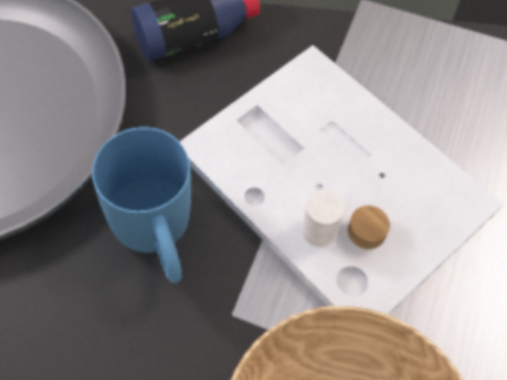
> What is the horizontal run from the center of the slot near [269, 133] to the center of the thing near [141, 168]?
12.1 cm
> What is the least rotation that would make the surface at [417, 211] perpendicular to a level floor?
90 degrees
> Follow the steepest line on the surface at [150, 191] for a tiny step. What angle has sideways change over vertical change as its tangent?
90 degrees
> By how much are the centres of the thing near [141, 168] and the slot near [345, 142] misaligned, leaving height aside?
17.3 cm
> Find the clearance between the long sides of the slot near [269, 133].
2.5 cm
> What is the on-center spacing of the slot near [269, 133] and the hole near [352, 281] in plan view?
14.2 cm
